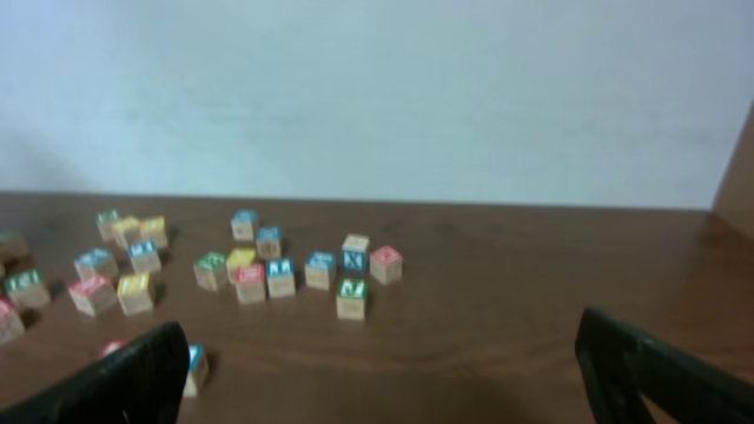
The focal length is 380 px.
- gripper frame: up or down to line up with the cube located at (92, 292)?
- Down
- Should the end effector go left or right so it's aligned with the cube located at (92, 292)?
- Left
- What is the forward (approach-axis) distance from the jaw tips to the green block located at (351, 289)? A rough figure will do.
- ~0.28 m
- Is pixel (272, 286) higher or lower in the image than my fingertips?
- Higher
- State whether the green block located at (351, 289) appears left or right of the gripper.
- Left
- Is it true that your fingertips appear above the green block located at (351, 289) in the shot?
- No
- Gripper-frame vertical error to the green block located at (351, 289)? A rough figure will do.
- Down 0.18 m
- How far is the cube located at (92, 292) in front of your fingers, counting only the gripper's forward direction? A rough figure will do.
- ~0.26 m
